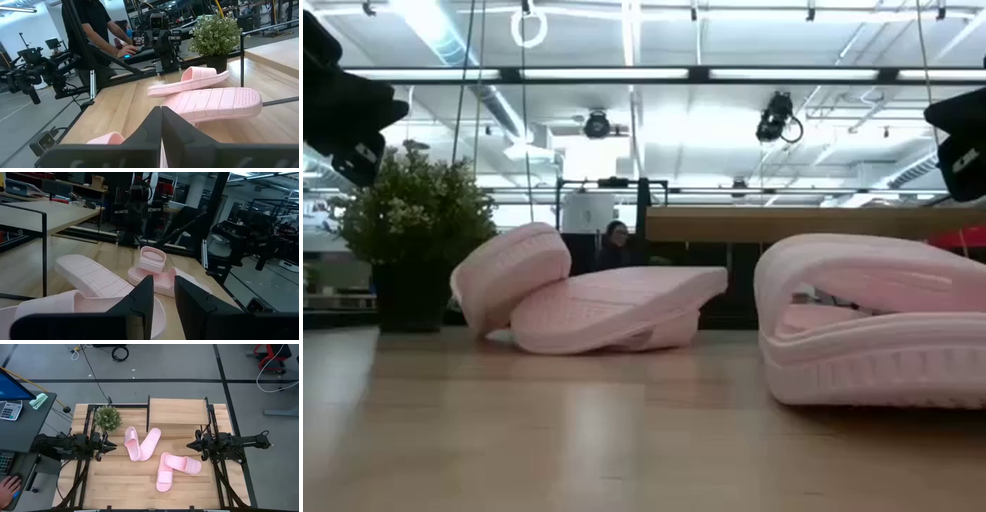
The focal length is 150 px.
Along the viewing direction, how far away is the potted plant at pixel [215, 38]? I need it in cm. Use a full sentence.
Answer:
Along the camera's viewing axis, the potted plant at pixel [215, 38] is 48.3 cm out.
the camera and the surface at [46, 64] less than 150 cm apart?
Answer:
Yes
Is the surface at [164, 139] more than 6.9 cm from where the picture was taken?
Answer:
Yes
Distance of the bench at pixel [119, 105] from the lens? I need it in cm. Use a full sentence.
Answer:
From the viewpoint of this photo, the bench at pixel [119, 105] is 57.0 cm away.
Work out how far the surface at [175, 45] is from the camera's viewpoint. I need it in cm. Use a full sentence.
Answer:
The surface at [175, 45] lies at roughly 57.9 cm from the camera.
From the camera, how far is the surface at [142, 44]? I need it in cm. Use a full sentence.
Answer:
The camera is separated from the surface at [142, 44] by 58.9 cm.
